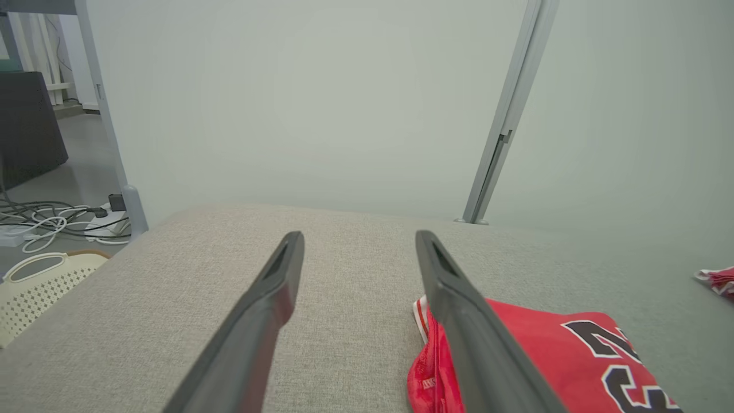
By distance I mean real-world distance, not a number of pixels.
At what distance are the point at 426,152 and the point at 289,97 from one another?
373 millimetres

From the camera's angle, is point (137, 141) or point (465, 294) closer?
point (465, 294)

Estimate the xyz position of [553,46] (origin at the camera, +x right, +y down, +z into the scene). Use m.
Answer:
(0.436, -0.405, 0.642)

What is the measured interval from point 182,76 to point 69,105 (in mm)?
2831

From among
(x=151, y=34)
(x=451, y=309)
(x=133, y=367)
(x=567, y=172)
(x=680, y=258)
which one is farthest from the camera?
(x=567, y=172)

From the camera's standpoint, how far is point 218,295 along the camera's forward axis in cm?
29.4

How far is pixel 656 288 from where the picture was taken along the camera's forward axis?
15.24 inches

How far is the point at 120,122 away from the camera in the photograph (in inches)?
27.36

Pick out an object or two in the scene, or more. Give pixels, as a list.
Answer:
- cream perforated basket (34, 281)

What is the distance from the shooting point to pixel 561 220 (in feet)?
2.808

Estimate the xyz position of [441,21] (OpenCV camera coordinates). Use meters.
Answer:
(0.163, -0.439, 0.615)

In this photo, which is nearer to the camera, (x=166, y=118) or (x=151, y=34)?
(x=151, y=34)

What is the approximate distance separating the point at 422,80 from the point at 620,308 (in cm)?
58.5

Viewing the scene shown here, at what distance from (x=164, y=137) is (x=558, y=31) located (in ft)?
3.281

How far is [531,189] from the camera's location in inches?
31.92

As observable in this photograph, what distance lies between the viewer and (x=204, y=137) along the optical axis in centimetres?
71.9

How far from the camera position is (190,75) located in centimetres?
64.8

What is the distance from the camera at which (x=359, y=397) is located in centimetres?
21.7
